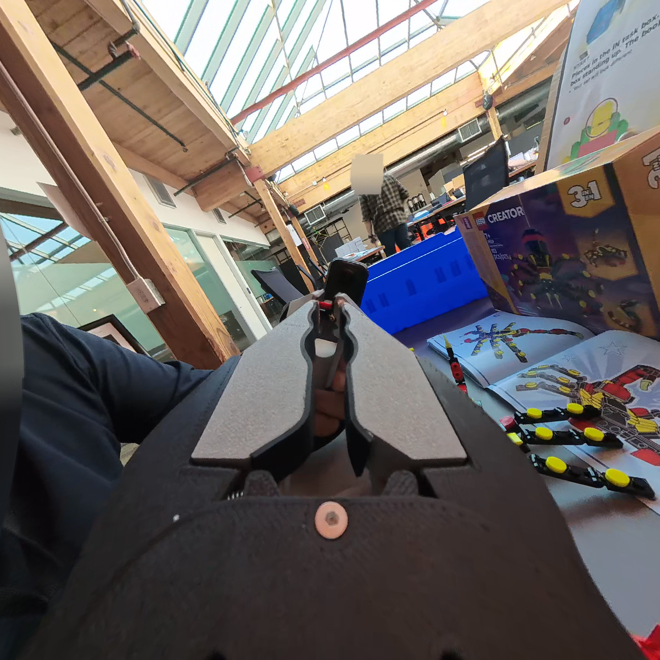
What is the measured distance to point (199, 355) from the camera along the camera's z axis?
3.632ft

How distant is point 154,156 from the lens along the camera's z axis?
4083 millimetres

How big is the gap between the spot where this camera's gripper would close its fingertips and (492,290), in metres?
0.292

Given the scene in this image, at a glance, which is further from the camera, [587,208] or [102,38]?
[102,38]

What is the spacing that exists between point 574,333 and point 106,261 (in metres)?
3.565

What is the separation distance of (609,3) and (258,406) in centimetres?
45.9

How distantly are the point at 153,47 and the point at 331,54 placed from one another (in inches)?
149.37

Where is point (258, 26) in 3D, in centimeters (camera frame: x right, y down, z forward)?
(-103.8, -441.3, 402.8)

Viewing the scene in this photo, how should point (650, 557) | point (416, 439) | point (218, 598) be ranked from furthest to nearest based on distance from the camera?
1. point (650, 557)
2. point (416, 439)
3. point (218, 598)

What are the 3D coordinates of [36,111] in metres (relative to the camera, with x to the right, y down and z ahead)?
(-0.961, -0.714, 0.906)

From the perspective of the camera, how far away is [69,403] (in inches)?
12.36

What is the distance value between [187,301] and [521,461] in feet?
3.847

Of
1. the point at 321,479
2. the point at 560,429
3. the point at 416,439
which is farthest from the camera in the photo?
the point at 321,479

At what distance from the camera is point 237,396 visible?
3.15 inches

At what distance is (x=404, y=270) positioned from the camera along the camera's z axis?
1.400ft

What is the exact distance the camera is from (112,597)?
41 millimetres

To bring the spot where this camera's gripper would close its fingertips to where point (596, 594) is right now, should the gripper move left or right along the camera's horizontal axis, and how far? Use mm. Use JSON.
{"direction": "right", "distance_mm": 44}

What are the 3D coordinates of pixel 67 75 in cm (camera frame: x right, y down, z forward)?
(-95.0, -92.4, 100.4)

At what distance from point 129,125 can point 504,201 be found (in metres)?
4.707

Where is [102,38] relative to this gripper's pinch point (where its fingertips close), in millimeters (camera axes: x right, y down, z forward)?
(-1966, -2510, 2246)

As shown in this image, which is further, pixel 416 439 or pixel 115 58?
pixel 115 58

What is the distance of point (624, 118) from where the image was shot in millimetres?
241

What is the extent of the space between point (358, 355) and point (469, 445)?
4.2 centimetres

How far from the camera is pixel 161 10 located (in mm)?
3108

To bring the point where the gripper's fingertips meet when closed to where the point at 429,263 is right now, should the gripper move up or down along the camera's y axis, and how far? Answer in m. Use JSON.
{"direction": "up", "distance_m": 0.087}

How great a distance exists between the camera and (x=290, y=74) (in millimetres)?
4831

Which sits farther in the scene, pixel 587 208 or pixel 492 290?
pixel 492 290
